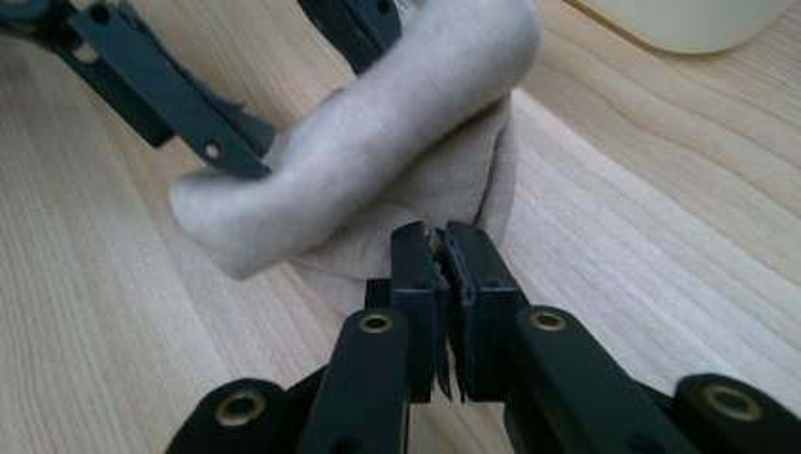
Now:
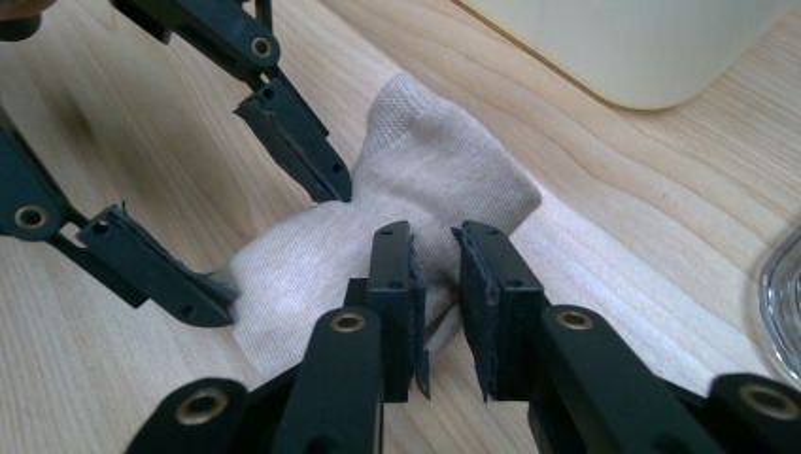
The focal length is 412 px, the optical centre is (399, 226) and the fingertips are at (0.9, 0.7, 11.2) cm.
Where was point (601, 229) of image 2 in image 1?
[644, 180]
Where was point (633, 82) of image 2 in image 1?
[679, 26]
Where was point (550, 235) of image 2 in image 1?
[587, 186]
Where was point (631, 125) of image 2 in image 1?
[677, 72]
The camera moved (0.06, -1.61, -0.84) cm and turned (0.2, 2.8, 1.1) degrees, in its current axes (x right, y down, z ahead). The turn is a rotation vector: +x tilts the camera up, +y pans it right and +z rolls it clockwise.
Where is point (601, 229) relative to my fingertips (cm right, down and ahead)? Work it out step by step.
Match in image 1: (644, 180)
Lens distortion: small
Corrected for the turn = (644, 180) rotated by (-0.2, -2.8, -1.1) degrees = (617, 178)
Parallax in y = 178 - 229 = -51 px
Pixels from centre = 178 - 226 = -48 px
Depth = (focal length * move down - pixels from centre * move ahead) / parallax = (412 * (-1.61) - (-48) * (-0.84)) / (-51) = (-663.32 - 40.32) / (-51) = -703.64 / (-51) = 13.8 cm
Right of the camera = (x - centre x) * depth / focal length = (601 - 399) * 13.8 / 412 = 6.8 cm
Down from the camera = (y - centre y) * depth / focal length = (229 - 226) * 13.8 / 412 = 0.1 cm
Offset = (right, down, depth) - fingertips = (6.8, 0.1, 13.8) - (0.9, 0.7, 11.2) = (5.9, -0.6, 2.6) cm
Between the fingers? no
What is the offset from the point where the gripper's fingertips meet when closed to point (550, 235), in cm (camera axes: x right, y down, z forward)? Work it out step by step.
Match in image 1: (587, 186)
Lens distortion: small
Corrected for the turn = (587, 186) rotated by (-0.2, -2.8, -1.1) degrees = (562, 185)
Parallax in y = 185 - 235 = -50 px
Pixels from centre = 185 - 226 = -41 px
Depth = (focal length * move down - pixels from centre * move ahead) / parallax = (412 * (-1.61) - (-41) * (-0.84)) / (-50) = (-663.32 - 34.44) / (-50) = -697.76 / (-50) = 14.0 cm
Right of the camera = (x - centre x) * depth / focal length = (550 - 399) * 14.0 / 412 = 5.1 cm
Down from the camera = (y - centre y) * depth / focal length = (235 - 226) * 14.0 / 412 = 0.3 cm
Offset = (right, down, depth) - fingertips = (5.1, 0.3, 14.0) - (0.9, 0.7, 11.2) = (4.2, -0.4, 2.8) cm
Between the fingers? no
